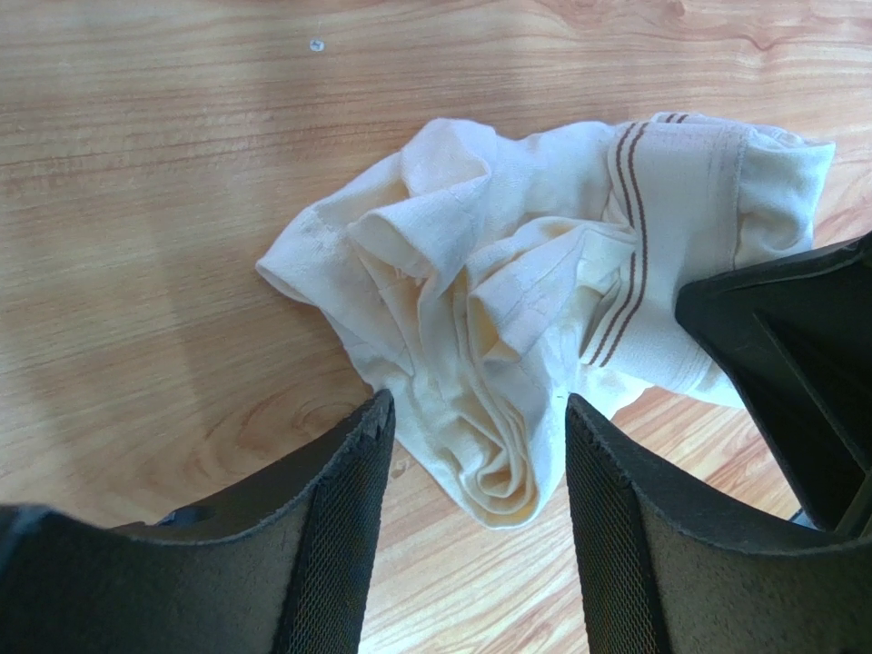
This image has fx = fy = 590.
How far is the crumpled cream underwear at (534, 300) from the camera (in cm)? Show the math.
Real size ≈ 11.7 cm
Opposite edges: (395, 397), (780, 129)
Size in pixels = sqrt((780 - 395)^2 + (397 - 129)^2) = 469 px
Depth = focal length * real size / size in pixels = 590 * 11.7 / 469 = 14.7 cm
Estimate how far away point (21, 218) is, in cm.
10.1
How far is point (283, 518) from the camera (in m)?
0.07
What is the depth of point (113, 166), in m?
0.11
